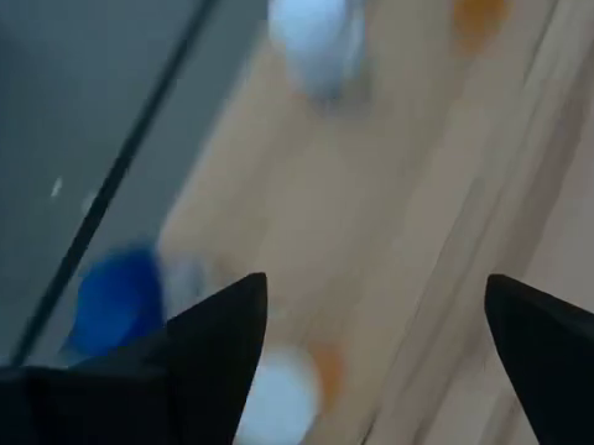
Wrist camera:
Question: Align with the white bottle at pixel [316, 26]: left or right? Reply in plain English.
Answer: From what I can see, left.

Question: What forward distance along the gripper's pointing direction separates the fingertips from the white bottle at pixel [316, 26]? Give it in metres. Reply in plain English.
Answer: It's 0.146 m.

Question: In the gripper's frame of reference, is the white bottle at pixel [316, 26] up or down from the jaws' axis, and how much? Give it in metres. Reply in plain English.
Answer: Nudge it 0.084 m up.

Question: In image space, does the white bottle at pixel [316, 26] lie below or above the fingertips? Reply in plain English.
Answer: The white bottle at pixel [316, 26] appears above the fingertips in the frame.

